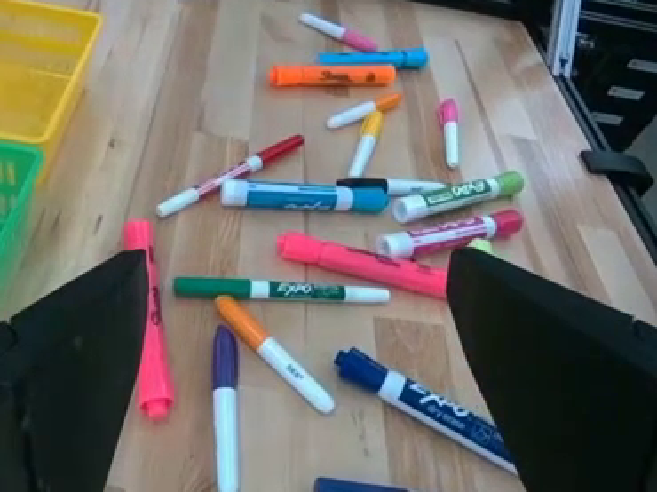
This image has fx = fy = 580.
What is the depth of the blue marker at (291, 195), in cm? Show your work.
Real size ≈ 12.0 cm
Endpoints: (222, 193), (387, 200)
Size in pixels = √((387 - 222)² + (200 - 193)²) = 165 px
Depth = focal length · real size / size in pixels = 580 · 12.0 / 165 = 42.2 cm
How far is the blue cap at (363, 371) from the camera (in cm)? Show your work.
Real size ≈ 2.9 cm
Endpoints: (336, 355), (383, 384)
Size in pixels = √((383 - 336)² + (384 - 355)²) = 55 px
Depth = focal length · real size / size in pixels = 580 · 2.9 / 55 = 30.6 cm
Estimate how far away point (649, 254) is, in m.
0.443
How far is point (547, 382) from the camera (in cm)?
7.7
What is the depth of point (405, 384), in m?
0.314
